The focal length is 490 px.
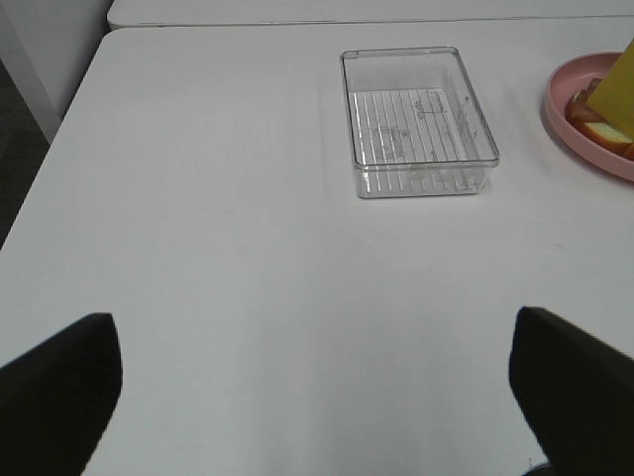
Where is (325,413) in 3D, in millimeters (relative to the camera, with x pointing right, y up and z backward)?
(7, -140, -349)

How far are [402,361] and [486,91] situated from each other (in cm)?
36.5

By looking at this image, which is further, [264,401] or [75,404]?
[264,401]

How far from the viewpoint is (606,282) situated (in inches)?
16.40

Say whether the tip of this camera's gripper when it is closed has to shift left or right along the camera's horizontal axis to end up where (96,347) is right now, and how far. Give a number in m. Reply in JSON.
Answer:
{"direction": "left", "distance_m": 0.048}

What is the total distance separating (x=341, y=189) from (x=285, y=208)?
0.060m

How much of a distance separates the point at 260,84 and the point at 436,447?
17.45 inches

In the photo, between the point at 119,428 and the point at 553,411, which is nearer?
the point at 553,411

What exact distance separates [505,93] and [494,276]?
0.874 ft

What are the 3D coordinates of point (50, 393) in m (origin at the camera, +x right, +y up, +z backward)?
(-0.049, -0.033, -0.091)

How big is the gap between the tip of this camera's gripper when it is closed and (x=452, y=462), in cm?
26.1

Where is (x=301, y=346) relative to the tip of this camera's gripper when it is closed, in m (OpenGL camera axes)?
(-0.010, -0.070, -0.261)

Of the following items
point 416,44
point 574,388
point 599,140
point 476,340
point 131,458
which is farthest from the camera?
point 416,44

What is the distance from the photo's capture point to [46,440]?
9.0cm

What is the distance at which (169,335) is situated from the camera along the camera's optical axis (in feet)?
1.276

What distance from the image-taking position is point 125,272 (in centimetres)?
42.8

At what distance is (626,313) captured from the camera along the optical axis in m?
0.397

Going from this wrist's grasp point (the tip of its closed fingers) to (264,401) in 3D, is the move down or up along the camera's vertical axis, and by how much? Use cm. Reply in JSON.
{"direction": "down", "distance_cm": 10.2}

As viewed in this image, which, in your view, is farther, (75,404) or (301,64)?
(301,64)

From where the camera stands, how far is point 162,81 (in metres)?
0.608

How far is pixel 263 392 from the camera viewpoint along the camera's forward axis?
1.177 feet

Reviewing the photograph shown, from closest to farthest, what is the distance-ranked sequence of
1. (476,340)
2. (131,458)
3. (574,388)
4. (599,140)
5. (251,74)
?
(574,388) → (131,458) → (476,340) → (599,140) → (251,74)

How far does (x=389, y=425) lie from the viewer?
13.48 inches

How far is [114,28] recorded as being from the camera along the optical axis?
0.699 meters

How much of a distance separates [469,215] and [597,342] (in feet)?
1.244

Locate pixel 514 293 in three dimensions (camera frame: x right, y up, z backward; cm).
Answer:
(16.7, -6.4, -41.1)

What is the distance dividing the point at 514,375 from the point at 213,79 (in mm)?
560
